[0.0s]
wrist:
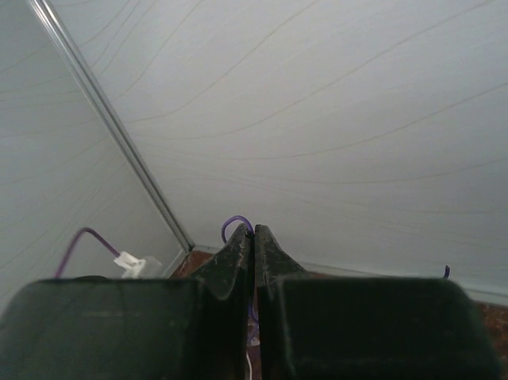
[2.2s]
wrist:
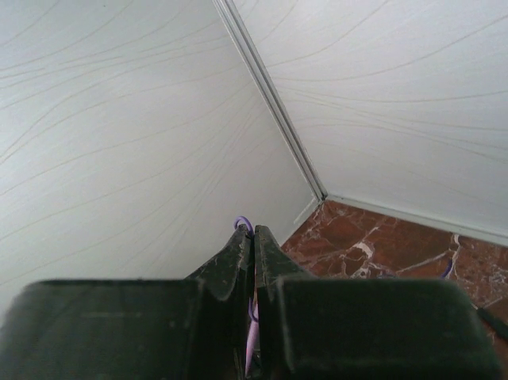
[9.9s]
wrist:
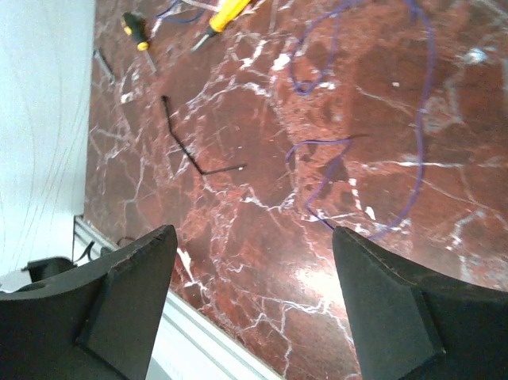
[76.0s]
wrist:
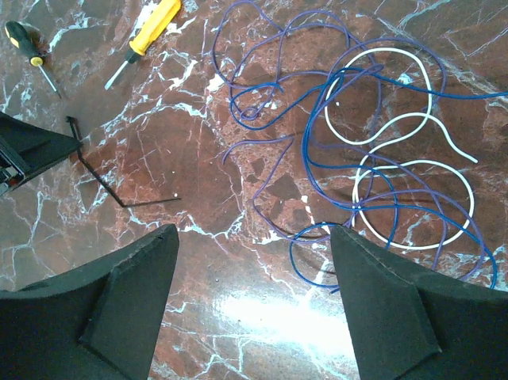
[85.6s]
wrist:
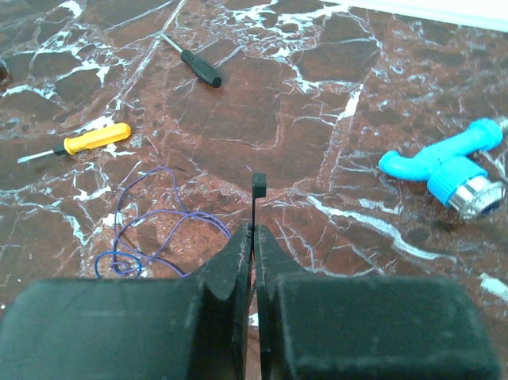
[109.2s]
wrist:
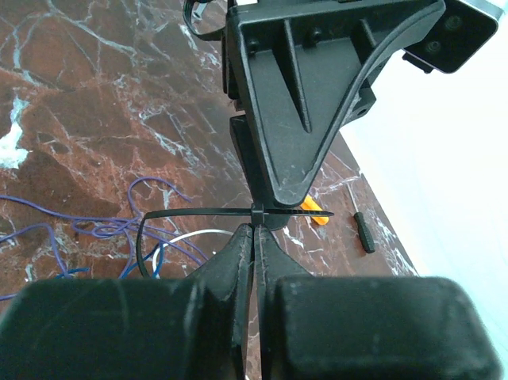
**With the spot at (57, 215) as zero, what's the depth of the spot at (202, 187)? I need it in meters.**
About 0.113 m

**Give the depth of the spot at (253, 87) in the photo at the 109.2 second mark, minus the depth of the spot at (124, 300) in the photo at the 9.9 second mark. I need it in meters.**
0.038 m

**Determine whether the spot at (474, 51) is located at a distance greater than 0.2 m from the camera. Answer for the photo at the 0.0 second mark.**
Yes

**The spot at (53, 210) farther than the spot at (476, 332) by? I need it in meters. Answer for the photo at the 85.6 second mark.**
About 0.292 m

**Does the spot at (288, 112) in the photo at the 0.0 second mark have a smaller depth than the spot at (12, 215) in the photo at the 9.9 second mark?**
Yes

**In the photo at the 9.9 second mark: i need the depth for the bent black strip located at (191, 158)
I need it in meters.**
About 0.432 m

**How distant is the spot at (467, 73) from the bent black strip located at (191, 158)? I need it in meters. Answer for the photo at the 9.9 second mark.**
About 0.324 m

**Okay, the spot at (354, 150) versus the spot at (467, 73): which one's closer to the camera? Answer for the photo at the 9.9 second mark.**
The spot at (467, 73)

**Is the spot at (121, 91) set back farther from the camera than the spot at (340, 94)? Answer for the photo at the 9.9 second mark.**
Yes

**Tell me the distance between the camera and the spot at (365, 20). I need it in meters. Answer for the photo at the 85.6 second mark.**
About 0.376 m

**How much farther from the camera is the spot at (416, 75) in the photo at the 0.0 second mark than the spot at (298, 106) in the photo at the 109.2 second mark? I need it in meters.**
0.295 m

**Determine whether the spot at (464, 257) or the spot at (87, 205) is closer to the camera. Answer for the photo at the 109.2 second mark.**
The spot at (87, 205)

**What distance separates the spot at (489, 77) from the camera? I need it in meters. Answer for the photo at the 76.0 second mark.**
About 0.210 m

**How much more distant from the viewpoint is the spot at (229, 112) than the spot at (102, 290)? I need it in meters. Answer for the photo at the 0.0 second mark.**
About 0.594 m

